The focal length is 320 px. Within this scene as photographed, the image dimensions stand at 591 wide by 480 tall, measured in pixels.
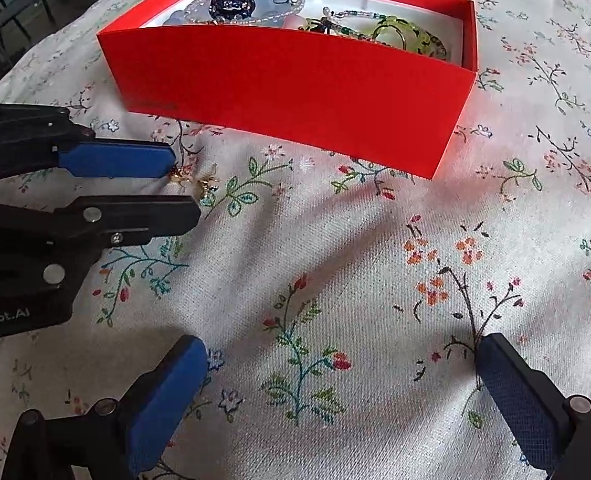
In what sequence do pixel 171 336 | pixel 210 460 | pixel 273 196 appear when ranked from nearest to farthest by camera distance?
pixel 210 460, pixel 171 336, pixel 273 196

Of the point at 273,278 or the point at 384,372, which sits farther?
the point at 273,278

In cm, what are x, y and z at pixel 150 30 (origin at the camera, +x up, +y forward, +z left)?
(9.1, 11.1, 6.7)

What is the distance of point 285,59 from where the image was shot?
106 mm

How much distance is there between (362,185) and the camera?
129mm

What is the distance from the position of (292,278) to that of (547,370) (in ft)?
0.338

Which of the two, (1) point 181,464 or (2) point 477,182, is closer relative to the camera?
(1) point 181,464

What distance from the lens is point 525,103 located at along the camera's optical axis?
148 mm

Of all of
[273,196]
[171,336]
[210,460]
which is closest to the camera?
[210,460]

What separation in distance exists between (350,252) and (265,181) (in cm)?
4.8

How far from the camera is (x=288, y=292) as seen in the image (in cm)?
11.2

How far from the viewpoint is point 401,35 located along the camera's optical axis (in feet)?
0.410

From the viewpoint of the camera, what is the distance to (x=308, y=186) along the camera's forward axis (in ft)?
0.427

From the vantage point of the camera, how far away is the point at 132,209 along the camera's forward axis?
10.6 cm

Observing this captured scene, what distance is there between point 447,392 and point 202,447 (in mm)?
84

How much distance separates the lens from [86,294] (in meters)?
0.116

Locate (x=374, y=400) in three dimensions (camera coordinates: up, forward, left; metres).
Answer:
(-0.050, 0.090, -0.023)

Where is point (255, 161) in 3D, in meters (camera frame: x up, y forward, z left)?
(0.034, 0.139, 0.018)

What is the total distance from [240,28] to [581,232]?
16.9 cm

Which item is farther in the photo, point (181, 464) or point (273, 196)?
point (273, 196)

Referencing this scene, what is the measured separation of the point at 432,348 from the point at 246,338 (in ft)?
0.207

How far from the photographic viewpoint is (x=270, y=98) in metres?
0.125

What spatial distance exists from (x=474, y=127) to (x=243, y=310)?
0.140 metres
